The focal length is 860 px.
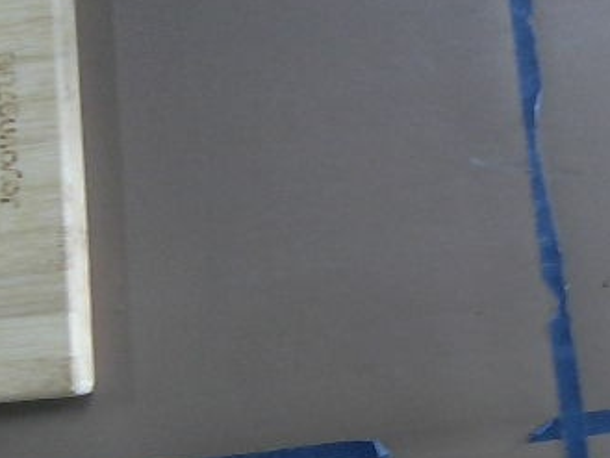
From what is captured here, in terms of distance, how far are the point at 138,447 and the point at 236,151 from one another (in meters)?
0.141

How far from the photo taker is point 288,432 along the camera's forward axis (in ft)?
1.235

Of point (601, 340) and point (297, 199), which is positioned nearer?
point (601, 340)

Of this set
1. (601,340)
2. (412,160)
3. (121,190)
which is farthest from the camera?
(121,190)

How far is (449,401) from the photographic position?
14.25 inches

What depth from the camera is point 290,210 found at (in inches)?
15.36

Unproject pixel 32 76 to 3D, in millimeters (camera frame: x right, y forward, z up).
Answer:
(-120, 409, 67)

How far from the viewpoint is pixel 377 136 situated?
0.386m

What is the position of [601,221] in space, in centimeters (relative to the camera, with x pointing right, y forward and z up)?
(12.7, 35.7, 0.4)

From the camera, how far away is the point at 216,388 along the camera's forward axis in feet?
1.268

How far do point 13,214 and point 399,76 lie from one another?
7.15 inches

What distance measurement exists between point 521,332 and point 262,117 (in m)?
0.151

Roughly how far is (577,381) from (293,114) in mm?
173

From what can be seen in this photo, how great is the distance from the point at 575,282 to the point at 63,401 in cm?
23.6

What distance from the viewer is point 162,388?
39.2cm

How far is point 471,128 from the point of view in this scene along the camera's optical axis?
37.6cm

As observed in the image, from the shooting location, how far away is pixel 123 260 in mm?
404

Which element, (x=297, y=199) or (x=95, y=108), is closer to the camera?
(x=297, y=199)

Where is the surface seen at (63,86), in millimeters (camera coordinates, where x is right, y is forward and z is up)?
(-106, 406, 63)

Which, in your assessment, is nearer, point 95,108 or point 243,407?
point 243,407

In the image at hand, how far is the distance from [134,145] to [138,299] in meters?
0.071

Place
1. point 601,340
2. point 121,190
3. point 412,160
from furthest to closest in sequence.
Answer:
point 121,190, point 412,160, point 601,340

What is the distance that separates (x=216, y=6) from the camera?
1.350 ft
